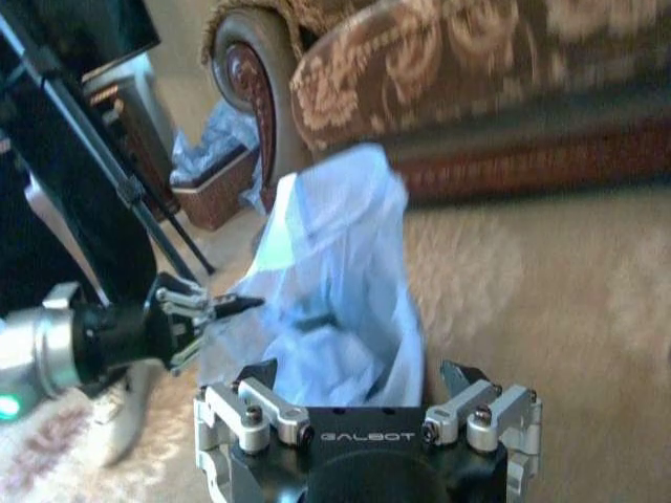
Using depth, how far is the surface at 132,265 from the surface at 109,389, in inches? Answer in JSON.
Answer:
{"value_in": 11.2}
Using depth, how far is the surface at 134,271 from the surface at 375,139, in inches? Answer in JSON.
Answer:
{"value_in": 30.1}
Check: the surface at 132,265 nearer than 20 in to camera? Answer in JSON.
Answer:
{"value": false}
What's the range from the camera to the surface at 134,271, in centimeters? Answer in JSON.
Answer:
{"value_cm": 101.3}
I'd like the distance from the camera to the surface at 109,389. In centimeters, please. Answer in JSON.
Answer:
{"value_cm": 84.4}
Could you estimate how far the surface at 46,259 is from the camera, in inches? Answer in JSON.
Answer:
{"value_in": 31.9}
